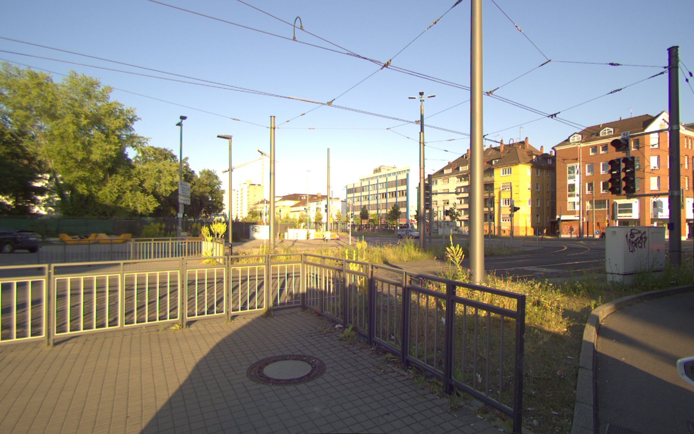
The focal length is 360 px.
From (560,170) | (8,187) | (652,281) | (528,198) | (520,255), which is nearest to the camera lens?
(652,281)

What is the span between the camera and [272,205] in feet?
54.5

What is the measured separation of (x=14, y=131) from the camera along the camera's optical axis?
1915 inches

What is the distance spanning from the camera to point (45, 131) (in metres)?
47.8

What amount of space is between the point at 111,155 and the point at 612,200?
8108cm

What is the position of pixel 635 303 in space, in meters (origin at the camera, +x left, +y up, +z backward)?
(-5.56, -1.57, -6.91)

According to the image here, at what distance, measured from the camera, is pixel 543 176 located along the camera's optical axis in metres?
79.6

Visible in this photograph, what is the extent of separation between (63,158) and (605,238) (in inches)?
2248

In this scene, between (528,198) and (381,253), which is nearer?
(381,253)

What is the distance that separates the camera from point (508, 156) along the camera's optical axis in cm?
7833

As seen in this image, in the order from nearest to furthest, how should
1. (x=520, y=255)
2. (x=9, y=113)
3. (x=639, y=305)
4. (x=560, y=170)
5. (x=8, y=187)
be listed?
(x=639, y=305)
(x=520, y=255)
(x=8, y=187)
(x=9, y=113)
(x=560, y=170)

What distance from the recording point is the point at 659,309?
21.3 feet

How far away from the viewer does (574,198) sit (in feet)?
217

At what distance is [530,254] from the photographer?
19.0 metres

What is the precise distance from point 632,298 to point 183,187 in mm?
25620

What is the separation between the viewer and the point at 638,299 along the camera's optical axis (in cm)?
729

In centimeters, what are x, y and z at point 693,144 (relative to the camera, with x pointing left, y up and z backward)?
(-5739, 1207, -5942)

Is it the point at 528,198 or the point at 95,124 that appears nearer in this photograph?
the point at 95,124

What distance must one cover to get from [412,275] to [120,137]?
60052 millimetres

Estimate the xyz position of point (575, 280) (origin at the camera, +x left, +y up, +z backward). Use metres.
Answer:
(-5.40, -1.40, -8.48)

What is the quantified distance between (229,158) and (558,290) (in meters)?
11.3

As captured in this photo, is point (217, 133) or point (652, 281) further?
point (217, 133)

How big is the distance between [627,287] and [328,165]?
36.4 m
